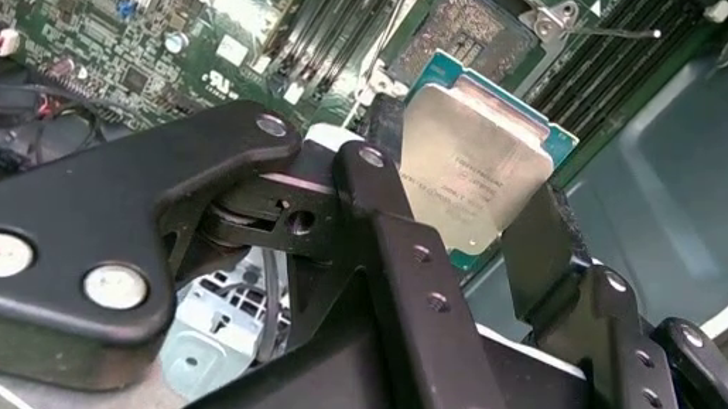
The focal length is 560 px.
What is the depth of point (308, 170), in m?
0.106
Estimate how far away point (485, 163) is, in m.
0.147
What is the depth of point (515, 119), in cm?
14.4
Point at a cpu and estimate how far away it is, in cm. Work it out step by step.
Pixel: (475, 171)
Edges: (405, 107), (522, 207)
Span in pixels = sqrt((522 - 405)^2 + (207 - 107)^2) = 154 px
Actual span ≈ 4.3 cm
Distance from the camera = focal length * actual span / span in pixels = 560 * 4.3 / 154 = 15.6 cm
